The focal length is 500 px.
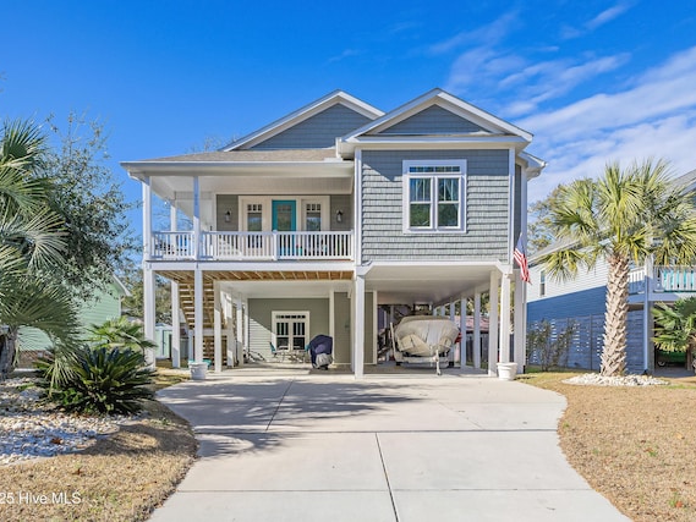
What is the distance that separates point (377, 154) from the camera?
13249 millimetres

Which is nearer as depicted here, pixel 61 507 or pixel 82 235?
pixel 61 507

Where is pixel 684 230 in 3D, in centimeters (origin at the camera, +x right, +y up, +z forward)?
(781, 71, 1148)

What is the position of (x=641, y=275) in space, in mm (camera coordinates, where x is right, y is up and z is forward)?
(9461, -470, 15965)

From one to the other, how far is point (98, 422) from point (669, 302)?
53.1 feet

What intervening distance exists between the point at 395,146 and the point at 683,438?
30.2 ft

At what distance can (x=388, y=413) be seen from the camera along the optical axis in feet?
26.5

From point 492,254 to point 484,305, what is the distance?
26.2m

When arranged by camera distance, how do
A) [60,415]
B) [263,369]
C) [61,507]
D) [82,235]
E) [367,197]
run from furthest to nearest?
[263,369]
[367,197]
[82,235]
[60,415]
[61,507]

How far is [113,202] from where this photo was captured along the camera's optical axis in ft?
36.3

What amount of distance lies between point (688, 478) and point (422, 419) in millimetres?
3577

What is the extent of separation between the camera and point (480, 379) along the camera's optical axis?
13088 millimetres

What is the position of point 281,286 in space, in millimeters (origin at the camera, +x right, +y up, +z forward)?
(-2282, -886, 17471)

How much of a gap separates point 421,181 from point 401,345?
6.26 meters

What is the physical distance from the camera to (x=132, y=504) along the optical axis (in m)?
4.05

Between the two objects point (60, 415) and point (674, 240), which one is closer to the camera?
point (60, 415)

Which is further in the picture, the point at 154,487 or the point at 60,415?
the point at 60,415

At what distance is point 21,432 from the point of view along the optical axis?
5690 mm

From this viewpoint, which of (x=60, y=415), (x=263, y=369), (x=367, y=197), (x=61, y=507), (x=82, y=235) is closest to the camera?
(x=61, y=507)

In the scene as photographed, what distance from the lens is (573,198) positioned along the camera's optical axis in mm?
12105

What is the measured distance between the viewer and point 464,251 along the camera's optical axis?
521 inches

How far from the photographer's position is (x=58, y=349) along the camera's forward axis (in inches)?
229

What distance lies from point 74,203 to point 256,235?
4.78 m
